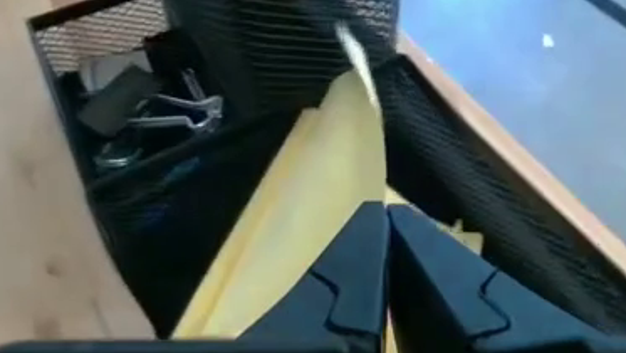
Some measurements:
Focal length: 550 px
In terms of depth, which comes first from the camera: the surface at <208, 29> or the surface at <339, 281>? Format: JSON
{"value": "surface at <339, 281>"}

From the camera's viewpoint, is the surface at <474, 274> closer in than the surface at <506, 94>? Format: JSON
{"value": true}

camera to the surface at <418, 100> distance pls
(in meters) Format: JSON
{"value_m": 0.166}

